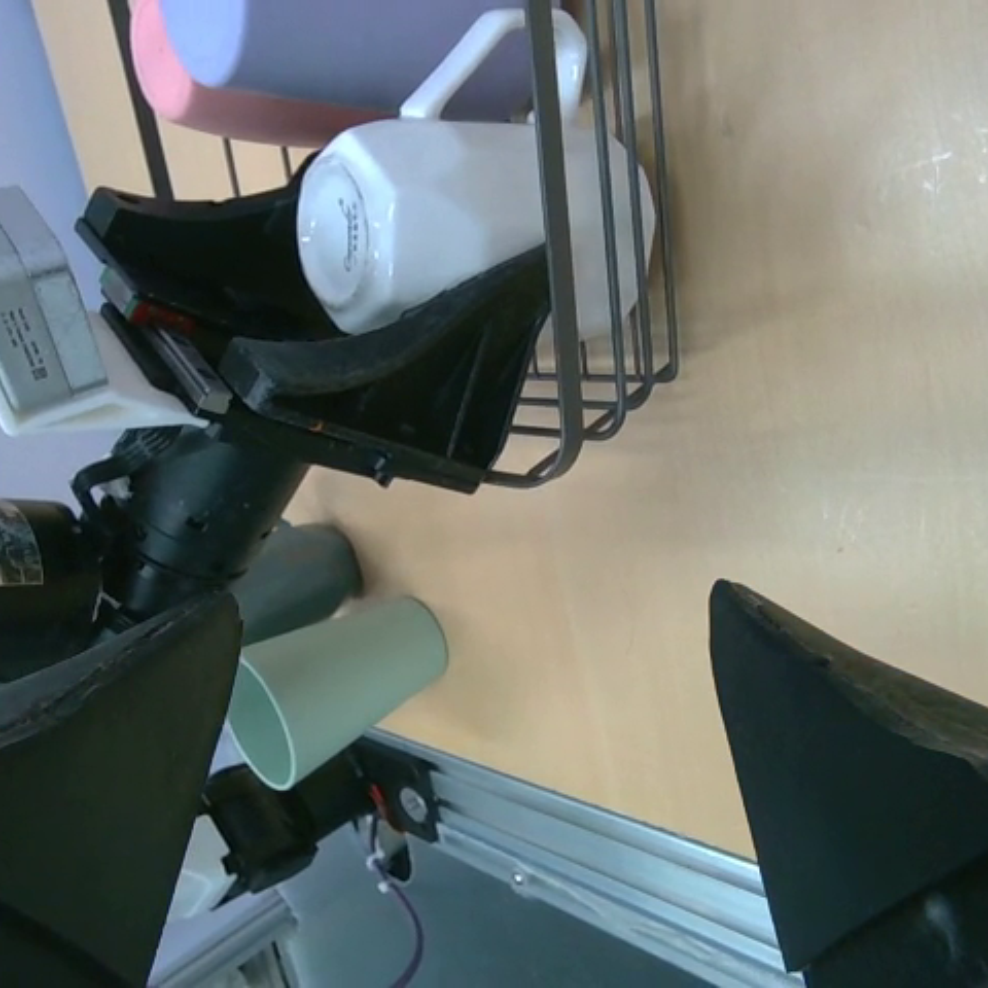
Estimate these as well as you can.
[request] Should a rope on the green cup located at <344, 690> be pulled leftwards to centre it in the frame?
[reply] No
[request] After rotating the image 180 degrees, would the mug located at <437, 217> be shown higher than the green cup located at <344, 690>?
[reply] No
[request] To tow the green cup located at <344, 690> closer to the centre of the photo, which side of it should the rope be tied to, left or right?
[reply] Right
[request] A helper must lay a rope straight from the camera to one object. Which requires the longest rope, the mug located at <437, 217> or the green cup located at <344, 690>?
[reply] The green cup
